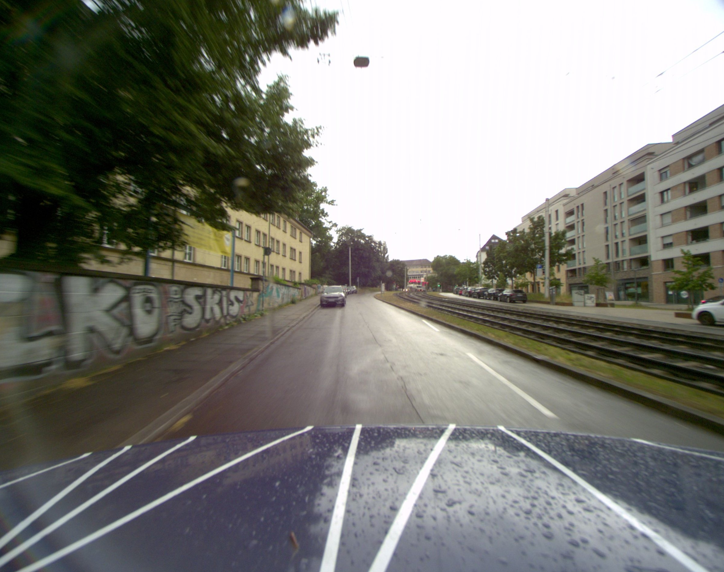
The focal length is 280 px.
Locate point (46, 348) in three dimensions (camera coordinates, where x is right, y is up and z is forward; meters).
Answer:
(-4.14, -0.82, 3.57)

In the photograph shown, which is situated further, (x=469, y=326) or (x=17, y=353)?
(x=469, y=326)

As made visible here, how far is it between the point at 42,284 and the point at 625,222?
2280 inches

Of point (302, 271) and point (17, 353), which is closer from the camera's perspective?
point (17, 353)

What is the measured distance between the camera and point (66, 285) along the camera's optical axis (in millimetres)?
3820

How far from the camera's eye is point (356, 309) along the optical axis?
18507mm

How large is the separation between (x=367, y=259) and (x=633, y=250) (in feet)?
166

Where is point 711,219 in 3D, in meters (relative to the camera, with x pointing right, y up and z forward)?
(37.11, 7.02, 29.79)

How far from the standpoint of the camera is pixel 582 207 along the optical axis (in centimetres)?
5054

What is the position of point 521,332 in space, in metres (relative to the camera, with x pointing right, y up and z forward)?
(5.17, -1.50, 9.03)

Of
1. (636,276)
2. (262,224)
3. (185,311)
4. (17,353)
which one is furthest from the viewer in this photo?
(636,276)

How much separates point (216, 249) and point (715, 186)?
156 ft

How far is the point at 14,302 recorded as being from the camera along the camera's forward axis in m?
3.25

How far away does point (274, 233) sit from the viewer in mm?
39415

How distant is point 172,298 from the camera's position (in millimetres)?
6259

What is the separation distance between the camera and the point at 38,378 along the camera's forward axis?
11.5ft

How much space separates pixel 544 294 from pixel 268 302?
28140 millimetres

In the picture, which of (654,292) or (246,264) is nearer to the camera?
(246,264)

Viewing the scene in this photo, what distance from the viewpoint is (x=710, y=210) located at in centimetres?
2989

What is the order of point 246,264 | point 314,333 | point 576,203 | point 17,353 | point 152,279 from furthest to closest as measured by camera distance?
1. point 576,203
2. point 246,264
3. point 152,279
4. point 314,333
5. point 17,353

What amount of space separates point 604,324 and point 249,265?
106 feet

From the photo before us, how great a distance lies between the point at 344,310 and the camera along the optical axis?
17906 mm

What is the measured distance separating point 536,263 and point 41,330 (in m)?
35.9
